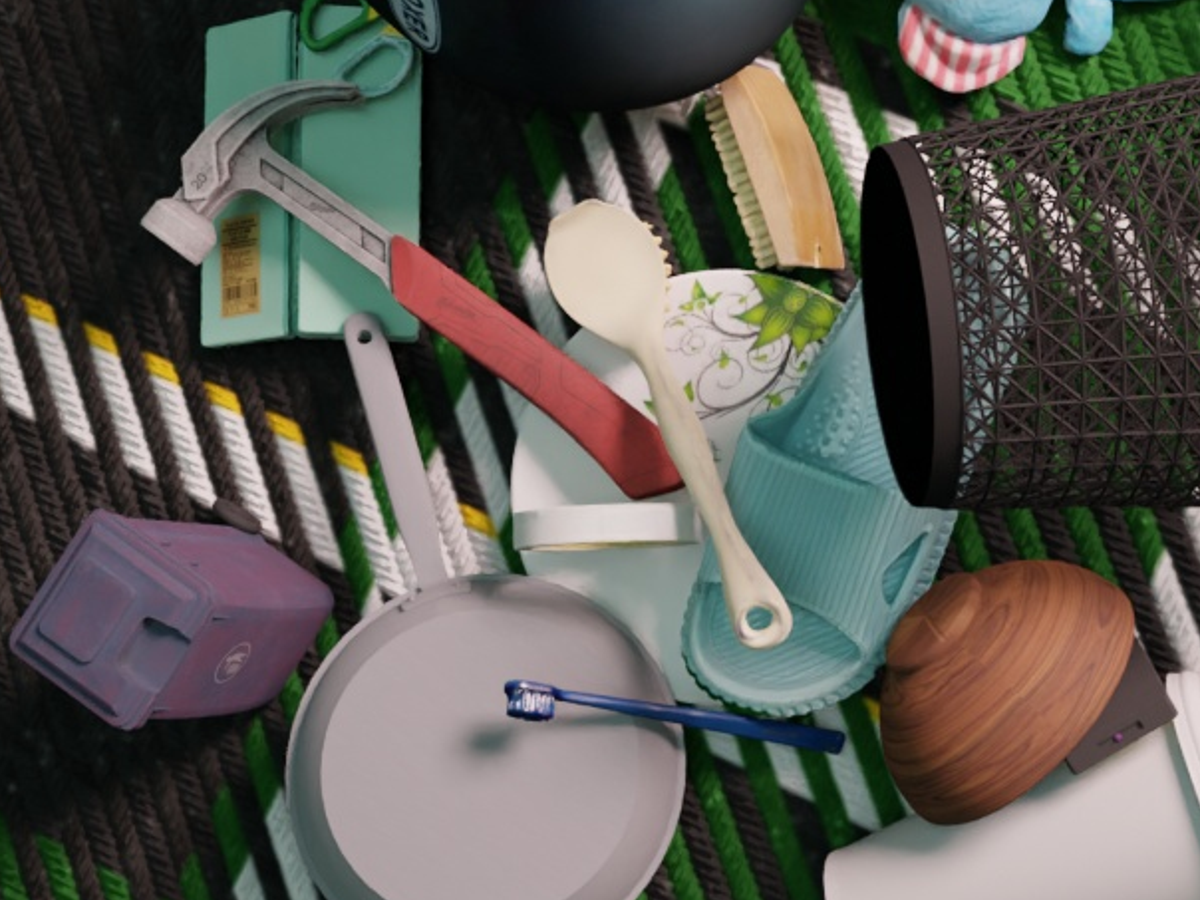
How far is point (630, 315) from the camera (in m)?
0.863
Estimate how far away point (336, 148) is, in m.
0.984
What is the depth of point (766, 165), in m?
0.954
